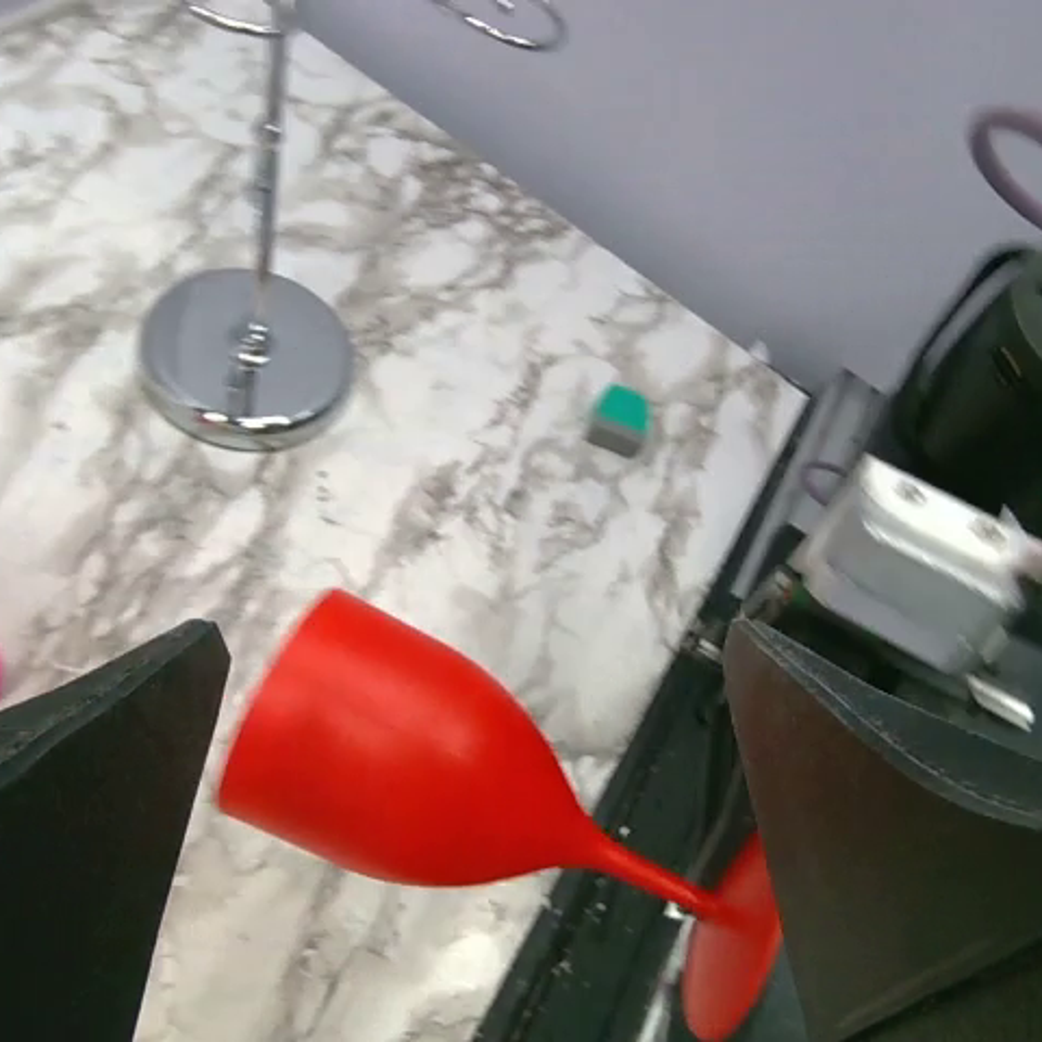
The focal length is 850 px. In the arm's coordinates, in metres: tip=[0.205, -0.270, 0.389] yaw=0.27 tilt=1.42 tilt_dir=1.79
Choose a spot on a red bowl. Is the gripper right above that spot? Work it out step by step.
Red bowl: pixel (387, 747)
Where the gripper would land: (357, 797)
Gap right in the picture ≈ 0.007 m
Gap up in the picture ≈ 0.013 m
Picture right, in the arm's axes = (cos(yaw), sin(yaw)) = (cos(0.27), sin(0.27)) = (0.964, 0.267)
Picture up, in the arm's axes = (-sin(yaw), cos(yaw)) = (-0.267, 0.964)
Move = gap right × picture right + gap up × picture up = 0.007 × (0.964, 0.267) + 0.013 × (-0.267, 0.964) = (0.003, 0.014) m
Goal = tip + move = (0.205, -0.270) + (0.003, 0.014) = (0.208, -0.256) m
Length of the move = √(0.003² + 0.014²) = 0.014 m
Lined up (within 0.02 m)? 0.014 < 0.02, so yes
